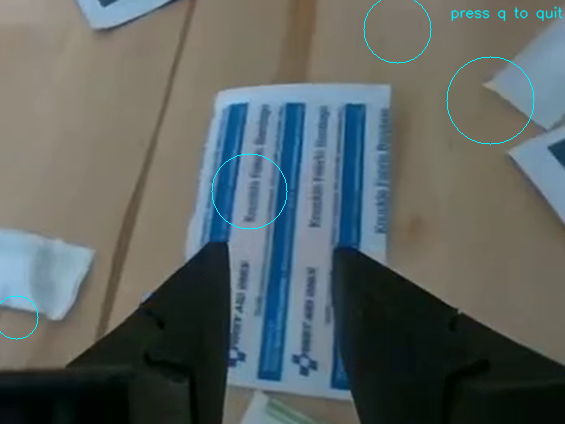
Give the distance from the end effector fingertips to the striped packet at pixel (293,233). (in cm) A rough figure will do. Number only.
4

